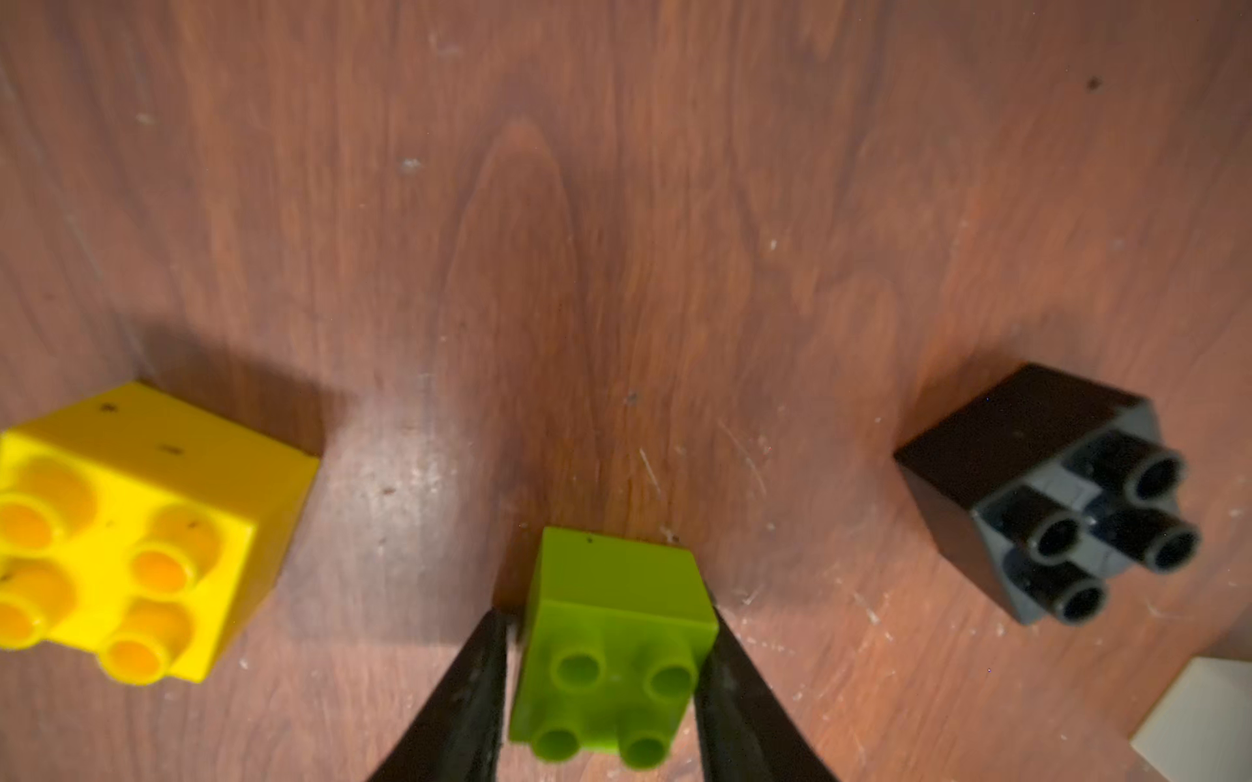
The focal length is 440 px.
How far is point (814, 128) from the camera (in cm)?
7.1
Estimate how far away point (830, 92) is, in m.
0.07
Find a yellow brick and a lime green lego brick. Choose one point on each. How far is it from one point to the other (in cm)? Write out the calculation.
Yellow brick: pixel (154, 500), depth ≈ 6.4 cm
Lime green lego brick: pixel (619, 609), depth ≈ 7.5 cm
Offset across the image ≈ 7.1 cm
Depth offset = 7.5 - 6.4 = 1.1 cm
Distance = √(offset across the image² + depth offset²) = √(7.1² + 1.1²) = 7.2 cm
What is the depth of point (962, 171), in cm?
7.6
